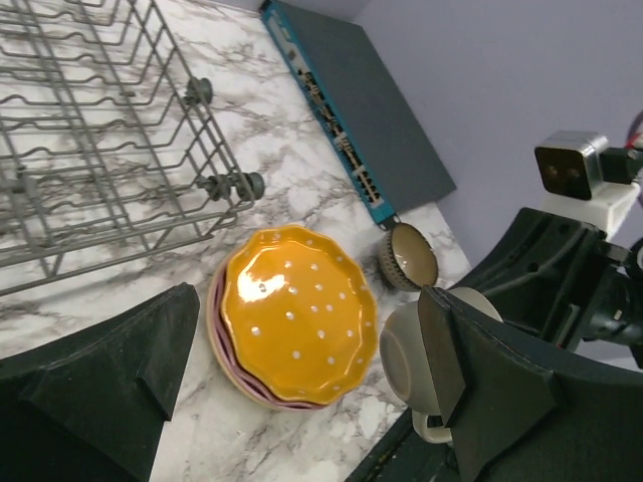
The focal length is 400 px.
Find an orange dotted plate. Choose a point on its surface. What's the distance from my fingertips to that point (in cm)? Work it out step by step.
Where the fingertips would meet: at (307, 295), depth ≈ 14.9 cm
Orange dotted plate: at (299, 308), depth ≈ 43.4 cm
Ahead = object depth − fingertip depth = 43.4 − 14.9 = 28.5 cm
Right of the fingertips ≈ -2.1 cm
Down from the fingertips ≈ 5.0 cm
Distance = √(ahead² + right² + down²) = √(28.5² + (-2.1)² + 5.0²) = 29.0 cm
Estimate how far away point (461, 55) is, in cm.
80.6
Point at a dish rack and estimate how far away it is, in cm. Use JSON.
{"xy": [119, 168], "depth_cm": 41.7}
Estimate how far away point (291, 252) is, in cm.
45.8
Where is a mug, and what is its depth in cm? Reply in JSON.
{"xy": [403, 353], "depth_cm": 20.3}
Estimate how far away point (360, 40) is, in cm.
87.5
